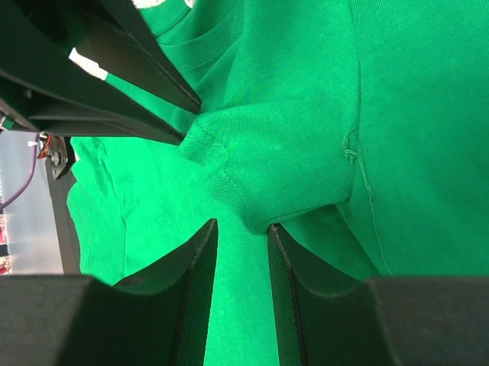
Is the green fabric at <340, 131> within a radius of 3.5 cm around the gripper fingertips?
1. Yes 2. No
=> 2.
